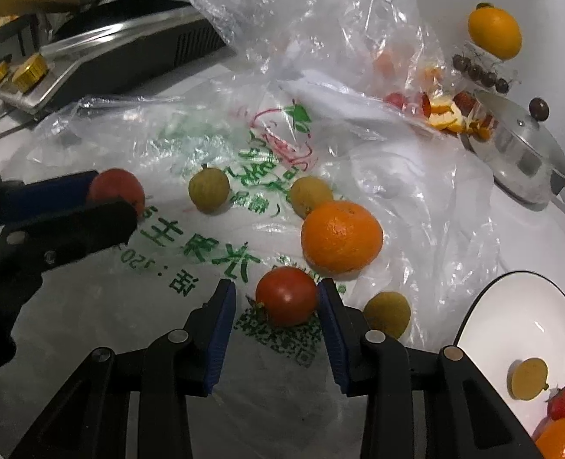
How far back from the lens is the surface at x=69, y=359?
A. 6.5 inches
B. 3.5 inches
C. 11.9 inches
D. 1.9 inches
B.
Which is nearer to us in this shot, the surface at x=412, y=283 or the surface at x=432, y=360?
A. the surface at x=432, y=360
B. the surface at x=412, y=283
A.
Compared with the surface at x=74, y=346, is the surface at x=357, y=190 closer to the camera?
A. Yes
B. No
B.
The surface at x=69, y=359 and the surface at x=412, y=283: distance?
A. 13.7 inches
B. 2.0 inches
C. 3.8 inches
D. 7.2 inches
D.
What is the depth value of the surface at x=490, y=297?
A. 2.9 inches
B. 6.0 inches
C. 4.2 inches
C.
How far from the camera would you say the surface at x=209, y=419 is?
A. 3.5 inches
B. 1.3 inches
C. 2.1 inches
A.
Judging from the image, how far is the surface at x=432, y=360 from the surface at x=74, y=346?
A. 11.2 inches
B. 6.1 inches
B.
